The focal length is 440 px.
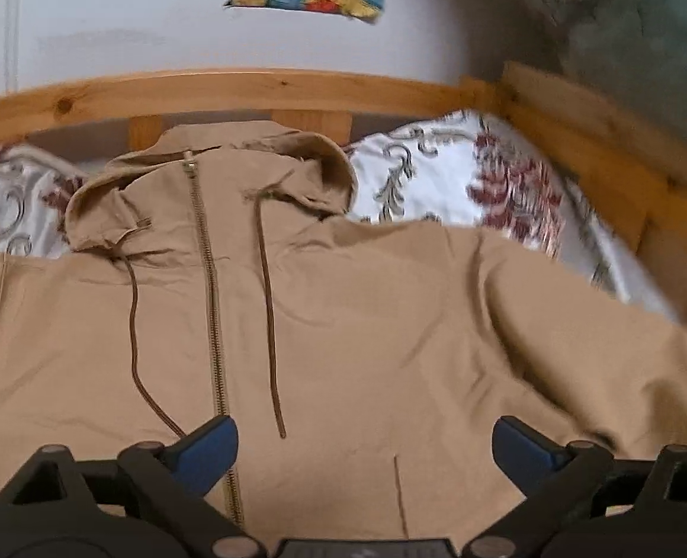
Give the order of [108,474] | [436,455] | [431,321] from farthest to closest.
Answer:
[431,321]
[436,455]
[108,474]

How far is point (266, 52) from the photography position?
0.565 metres

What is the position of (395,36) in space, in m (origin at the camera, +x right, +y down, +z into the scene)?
(0.078, -0.388, 0.622)

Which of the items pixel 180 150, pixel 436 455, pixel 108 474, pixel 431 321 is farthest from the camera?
pixel 180 150

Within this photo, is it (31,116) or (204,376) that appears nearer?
(204,376)

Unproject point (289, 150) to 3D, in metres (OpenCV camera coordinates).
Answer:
(-0.062, -0.145, 0.483)

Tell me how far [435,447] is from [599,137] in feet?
1.605

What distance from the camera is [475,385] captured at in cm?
35.6

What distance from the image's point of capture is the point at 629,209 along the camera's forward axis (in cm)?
48.2

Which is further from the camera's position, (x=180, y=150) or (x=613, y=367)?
(x=180, y=150)

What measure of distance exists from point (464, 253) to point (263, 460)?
28.7 centimetres

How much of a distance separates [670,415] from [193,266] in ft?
1.485

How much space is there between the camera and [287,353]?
1.192 feet

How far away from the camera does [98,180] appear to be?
0.387 meters

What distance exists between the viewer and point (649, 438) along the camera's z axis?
278mm

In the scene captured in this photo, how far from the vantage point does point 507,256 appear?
1.412 ft

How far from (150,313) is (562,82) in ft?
2.088

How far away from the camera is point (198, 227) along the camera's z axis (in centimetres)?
40.3

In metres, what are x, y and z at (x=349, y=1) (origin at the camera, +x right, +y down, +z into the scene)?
(0.004, -0.417, 0.566)

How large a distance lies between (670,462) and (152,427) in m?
0.320

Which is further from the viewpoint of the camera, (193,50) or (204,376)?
(193,50)

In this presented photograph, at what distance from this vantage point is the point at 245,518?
0.257 m

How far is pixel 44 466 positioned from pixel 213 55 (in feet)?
1.946
